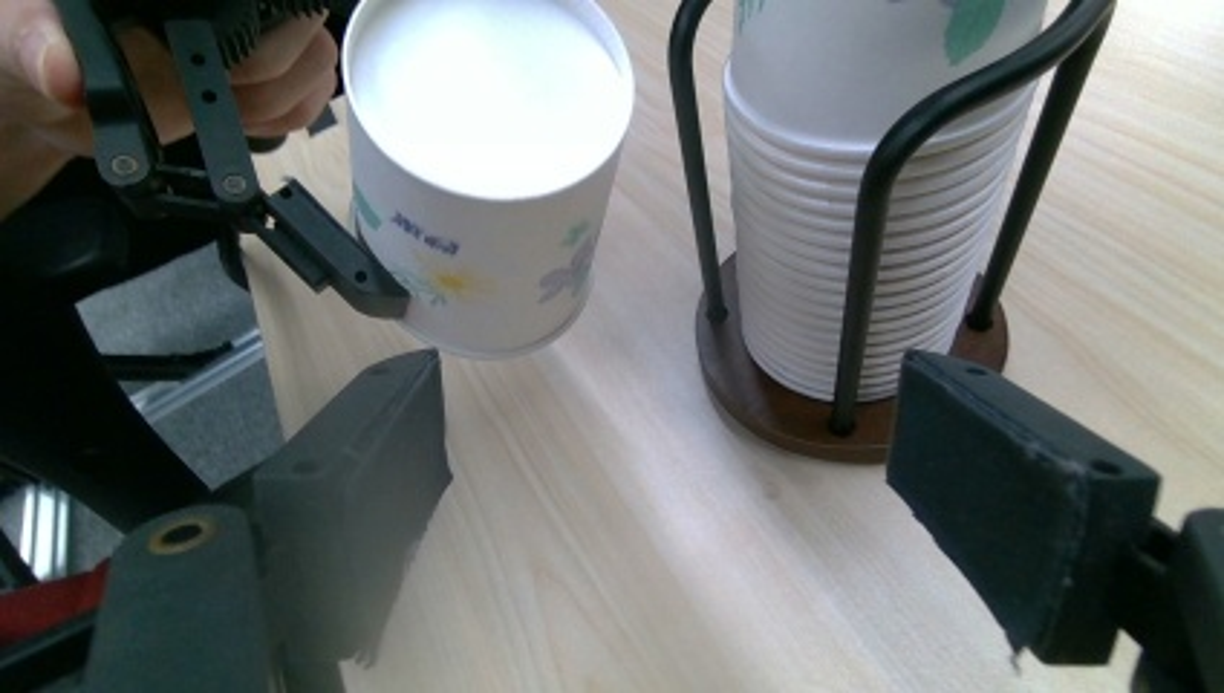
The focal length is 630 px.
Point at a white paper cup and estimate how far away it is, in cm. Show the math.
Location: (486, 79)
Opposite edges: (353, 179), (613, 179)
Span in the image = 613 - 353 = 260 px
Actual span ~ 5.4 cm
Distance = focal length * actual span / span in the image = 630 * 5.4 / 260 = 13.1 cm
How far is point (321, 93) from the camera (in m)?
0.197
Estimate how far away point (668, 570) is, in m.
0.200
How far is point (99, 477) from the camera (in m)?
0.425
